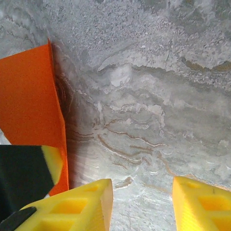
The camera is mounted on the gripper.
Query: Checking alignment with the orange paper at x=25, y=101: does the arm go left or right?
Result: left
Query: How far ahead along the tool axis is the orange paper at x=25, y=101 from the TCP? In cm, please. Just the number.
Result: 12.2
